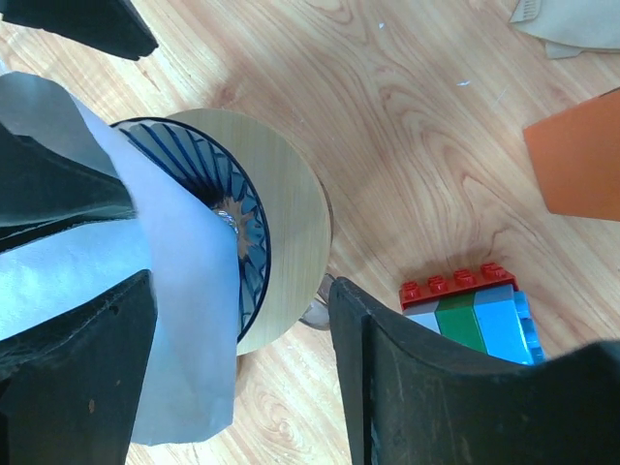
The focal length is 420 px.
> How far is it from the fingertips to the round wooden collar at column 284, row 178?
That's about 58 mm.
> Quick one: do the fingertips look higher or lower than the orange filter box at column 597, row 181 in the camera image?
The fingertips are lower in the camera image.
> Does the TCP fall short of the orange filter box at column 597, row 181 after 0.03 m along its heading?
yes
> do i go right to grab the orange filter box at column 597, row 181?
yes
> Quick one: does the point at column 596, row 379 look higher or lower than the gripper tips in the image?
The point at column 596, row 379 is lower in the image.
